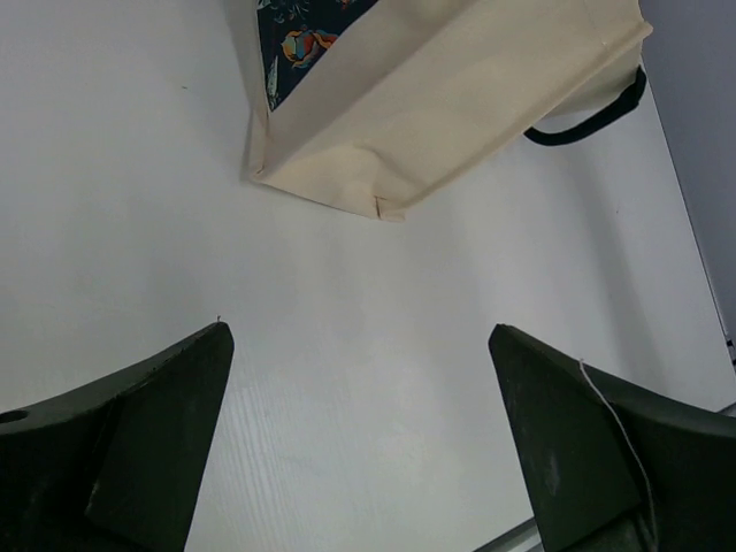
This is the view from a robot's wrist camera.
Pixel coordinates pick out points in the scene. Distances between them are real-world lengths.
distance the point at (713, 460) to the point at (40, 454): 0.09 m
the point at (235, 332) to the point at (713, 460) depth separation: 0.28 m
range to the point at (40, 454): 0.06 m
